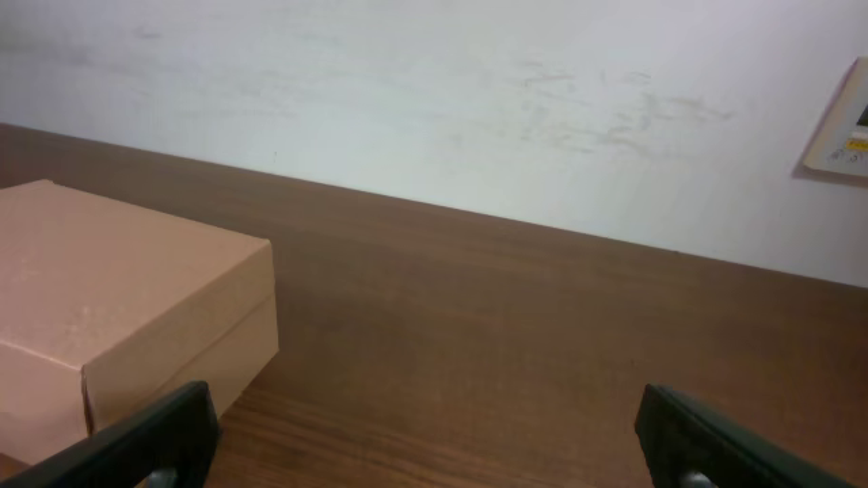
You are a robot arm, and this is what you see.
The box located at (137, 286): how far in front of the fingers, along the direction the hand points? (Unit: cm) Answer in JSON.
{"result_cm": 12.8}
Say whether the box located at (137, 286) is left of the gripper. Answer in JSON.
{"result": true}
